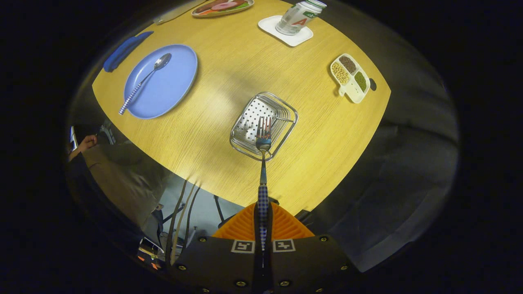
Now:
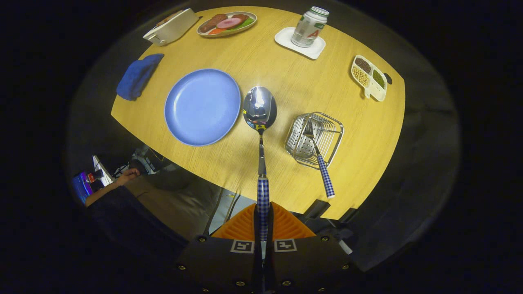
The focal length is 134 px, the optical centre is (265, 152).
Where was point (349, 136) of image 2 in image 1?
[309, 132]
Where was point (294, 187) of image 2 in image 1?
[237, 177]
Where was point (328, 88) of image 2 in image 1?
[297, 77]
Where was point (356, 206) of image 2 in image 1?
[309, 209]
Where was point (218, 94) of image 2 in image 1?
[178, 69]
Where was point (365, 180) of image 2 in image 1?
[322, 182]
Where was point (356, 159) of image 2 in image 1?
[313, 157]
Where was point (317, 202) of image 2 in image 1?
hidden
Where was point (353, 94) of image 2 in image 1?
[325, 89]
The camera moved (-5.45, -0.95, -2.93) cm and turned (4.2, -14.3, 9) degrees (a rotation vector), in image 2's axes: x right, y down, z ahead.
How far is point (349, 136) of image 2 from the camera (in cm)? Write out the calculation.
Match in image 1: (309, 132)
Lens distortion: too large to triangulate
Depth by eye ≈ 31.7 cm
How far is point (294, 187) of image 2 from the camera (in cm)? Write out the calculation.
Match in image 1: (237, 177)
Lens distortion: too large to triangulate
Depth by eye ≈ 34.9 cm
